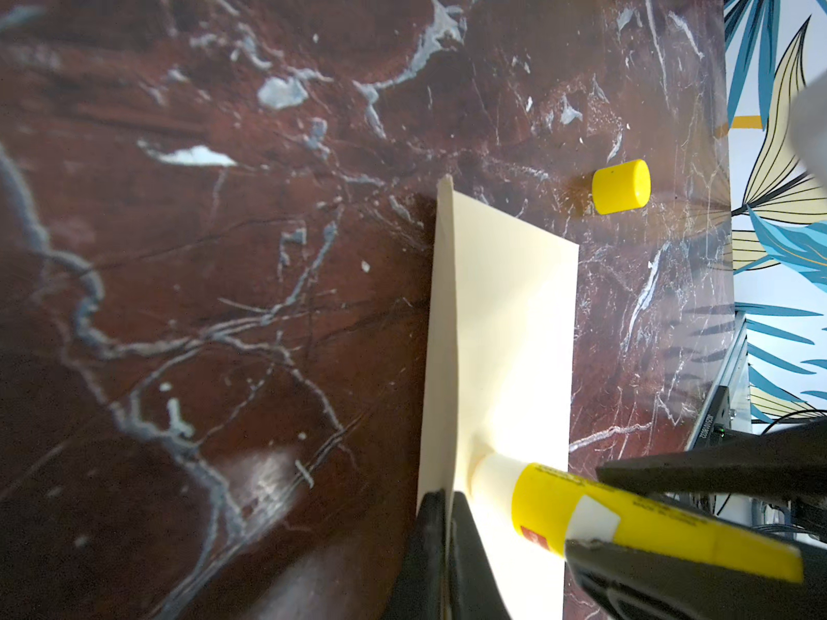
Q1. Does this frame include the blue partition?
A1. no

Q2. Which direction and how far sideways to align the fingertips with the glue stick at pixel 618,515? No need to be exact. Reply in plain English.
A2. Around 2 inches to the right.

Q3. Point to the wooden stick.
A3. The camera can't see the wooden stick from here.

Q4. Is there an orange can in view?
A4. no

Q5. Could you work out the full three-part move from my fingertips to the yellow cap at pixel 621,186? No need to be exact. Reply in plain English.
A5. 4 inches to the right, 2 inches up and 6 inches forward in the gripper frame.

